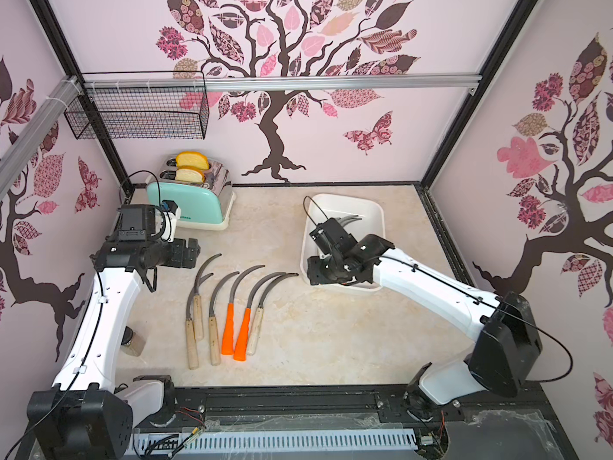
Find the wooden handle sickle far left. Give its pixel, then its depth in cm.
(192, 350), 83.1 cm
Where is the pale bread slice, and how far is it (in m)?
(188, 174), 0.997 m
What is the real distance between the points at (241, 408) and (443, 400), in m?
0.446
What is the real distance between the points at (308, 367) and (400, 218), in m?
0.626
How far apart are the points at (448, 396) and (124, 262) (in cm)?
64.2
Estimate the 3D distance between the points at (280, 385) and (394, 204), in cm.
75.5
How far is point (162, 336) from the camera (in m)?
0.879
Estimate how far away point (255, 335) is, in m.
0.852
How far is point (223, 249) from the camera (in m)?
1.069
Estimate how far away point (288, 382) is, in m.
0.801
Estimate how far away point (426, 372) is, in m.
0.650
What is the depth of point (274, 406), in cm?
77.2
